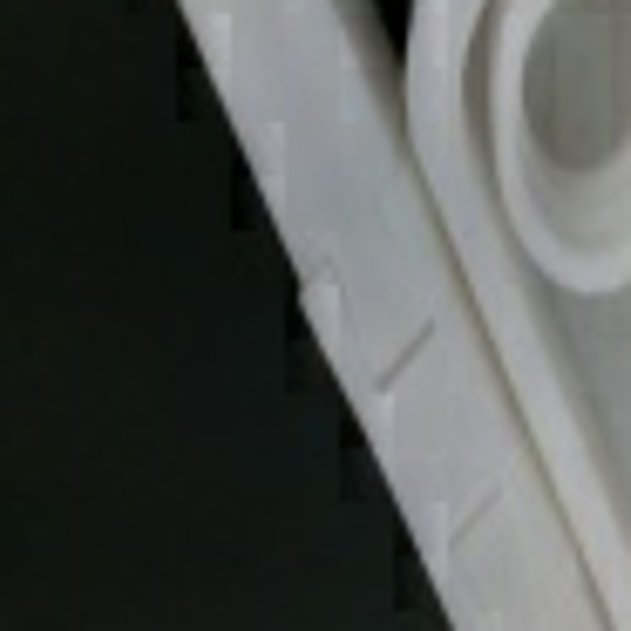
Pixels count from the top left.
Q: For this image, determine the depth of the surface at <200, 593>. In cm, please. Number only.
A: 22.3
Q: distance the surface at <532, 614> and the surface at <44, 186>
In cm, please. Number only.
A: 10.2
Q: What depth does the camera see the surface at <539, 118> at (cm)? Number only.
A: 19.0
